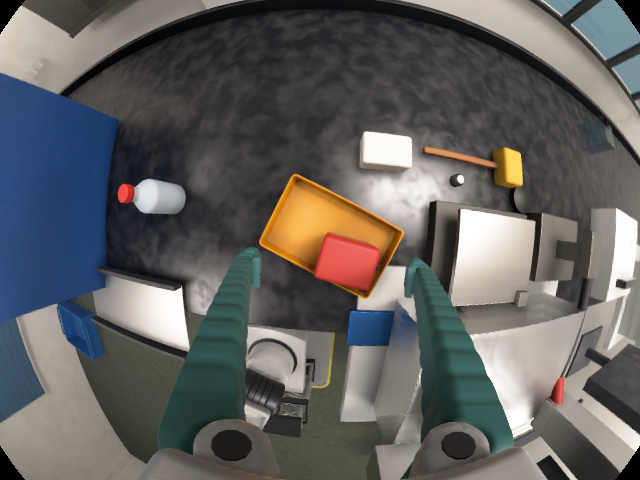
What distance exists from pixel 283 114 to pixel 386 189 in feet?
0.840

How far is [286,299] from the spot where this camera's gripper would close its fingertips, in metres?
0.184

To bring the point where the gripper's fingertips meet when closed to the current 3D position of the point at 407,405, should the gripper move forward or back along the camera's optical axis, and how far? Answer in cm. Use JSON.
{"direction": "back", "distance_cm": 3.3}

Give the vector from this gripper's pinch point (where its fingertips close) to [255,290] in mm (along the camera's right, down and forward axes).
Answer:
(-149, 62, 145)

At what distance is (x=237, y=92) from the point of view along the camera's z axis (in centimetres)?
41.3

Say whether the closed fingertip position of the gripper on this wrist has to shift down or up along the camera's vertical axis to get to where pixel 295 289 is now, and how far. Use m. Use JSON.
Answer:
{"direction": "down", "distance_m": 0.056}

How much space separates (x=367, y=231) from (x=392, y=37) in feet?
1.595

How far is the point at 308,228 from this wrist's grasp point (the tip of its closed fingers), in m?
0.147

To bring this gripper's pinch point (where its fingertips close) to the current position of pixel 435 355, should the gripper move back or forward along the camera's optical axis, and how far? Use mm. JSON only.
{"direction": "back", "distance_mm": 213}

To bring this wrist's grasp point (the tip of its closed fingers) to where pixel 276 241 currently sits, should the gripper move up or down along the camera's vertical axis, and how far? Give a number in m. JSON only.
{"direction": "up", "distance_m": 0.038}

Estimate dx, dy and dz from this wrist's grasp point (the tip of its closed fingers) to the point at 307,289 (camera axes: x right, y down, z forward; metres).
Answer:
(-0.042, 0.056, 0.140)

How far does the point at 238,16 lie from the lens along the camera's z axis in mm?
389

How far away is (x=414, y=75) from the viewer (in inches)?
15.42

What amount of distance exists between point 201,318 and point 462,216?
1.664m

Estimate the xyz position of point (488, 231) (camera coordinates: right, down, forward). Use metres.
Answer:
(0.300, -0.015, 0.332)

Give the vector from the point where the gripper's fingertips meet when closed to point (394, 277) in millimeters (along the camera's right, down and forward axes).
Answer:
(125, 31, 120)

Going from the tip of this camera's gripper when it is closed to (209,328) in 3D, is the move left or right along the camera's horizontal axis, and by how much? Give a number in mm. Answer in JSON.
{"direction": "left", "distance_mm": 69}

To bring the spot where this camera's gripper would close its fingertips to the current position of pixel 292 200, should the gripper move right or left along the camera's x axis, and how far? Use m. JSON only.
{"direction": "left", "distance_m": 0.069}

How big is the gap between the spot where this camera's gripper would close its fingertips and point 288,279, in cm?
16.5

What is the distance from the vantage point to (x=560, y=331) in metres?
0.243
